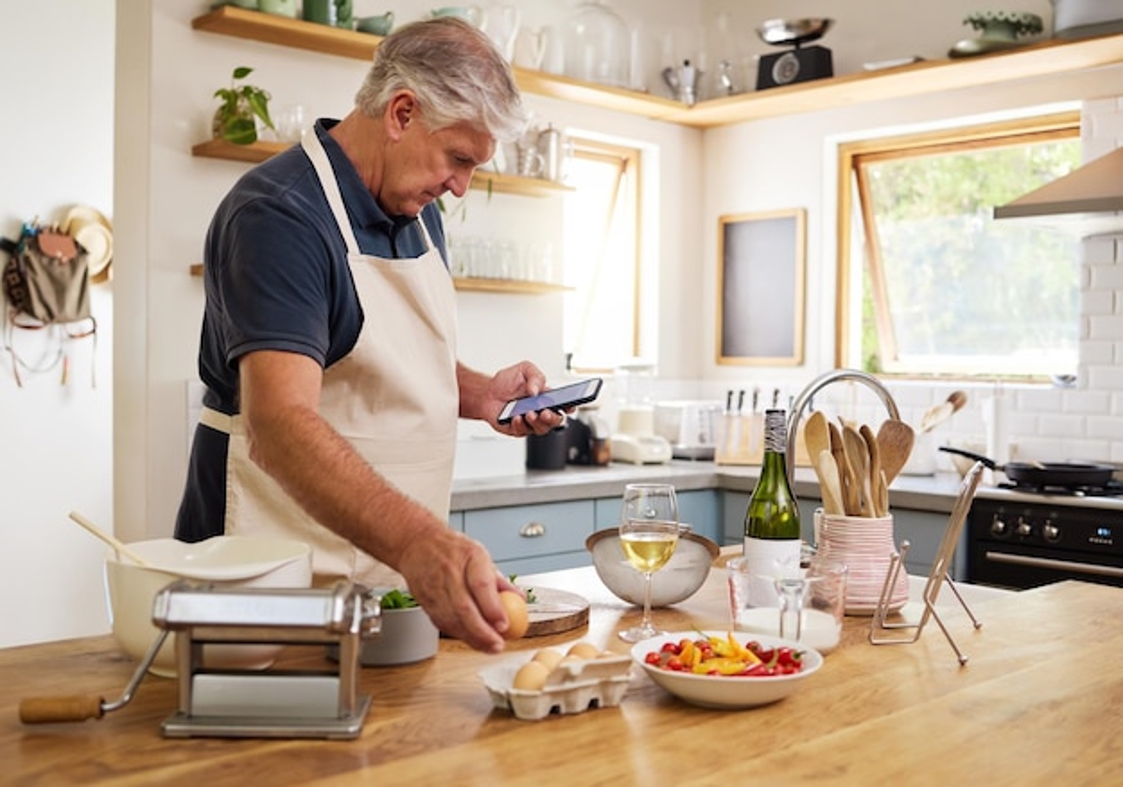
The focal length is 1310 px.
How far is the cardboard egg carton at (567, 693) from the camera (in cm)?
162.0
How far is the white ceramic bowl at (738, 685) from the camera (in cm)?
163.9
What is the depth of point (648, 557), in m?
2.06
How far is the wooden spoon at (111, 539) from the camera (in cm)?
167.4
